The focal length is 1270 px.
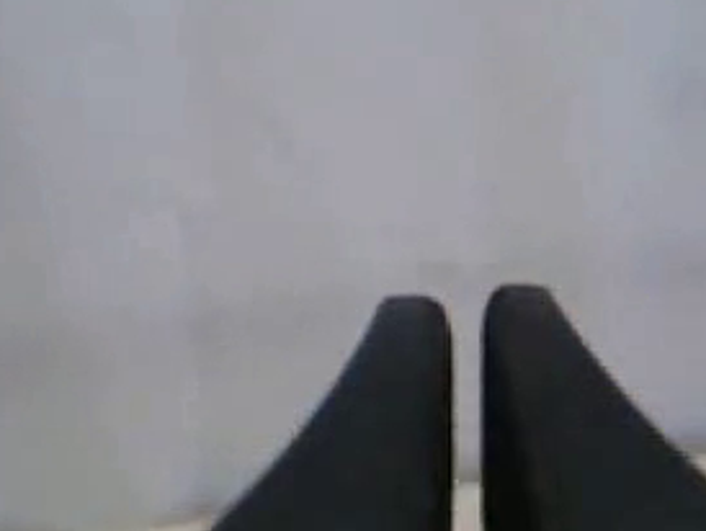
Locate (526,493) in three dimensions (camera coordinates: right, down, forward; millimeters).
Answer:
(12, 15, 87)

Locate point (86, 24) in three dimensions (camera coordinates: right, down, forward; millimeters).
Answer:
(-142, -128, 673)

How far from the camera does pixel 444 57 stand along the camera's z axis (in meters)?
0.671

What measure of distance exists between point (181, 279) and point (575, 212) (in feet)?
0.732

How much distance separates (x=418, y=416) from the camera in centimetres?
9.4

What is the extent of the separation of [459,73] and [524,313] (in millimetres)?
572

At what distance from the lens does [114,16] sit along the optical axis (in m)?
0.670

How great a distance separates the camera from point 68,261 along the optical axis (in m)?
0.723

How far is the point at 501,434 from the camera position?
0.326 ft

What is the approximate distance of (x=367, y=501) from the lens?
82mm

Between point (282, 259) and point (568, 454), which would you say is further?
point (282, 259)

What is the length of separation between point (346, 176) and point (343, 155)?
0.012 meters

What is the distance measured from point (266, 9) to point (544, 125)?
0.163 meters

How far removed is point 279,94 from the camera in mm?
682

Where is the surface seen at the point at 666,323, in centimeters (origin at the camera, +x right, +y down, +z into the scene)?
(17.7, 3.3, 72.2)

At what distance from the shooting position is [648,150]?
68.6 centimetres

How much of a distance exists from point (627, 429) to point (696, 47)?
0.610 meters

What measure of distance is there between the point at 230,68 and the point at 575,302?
0.765ft

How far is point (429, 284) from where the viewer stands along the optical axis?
0.719 metres
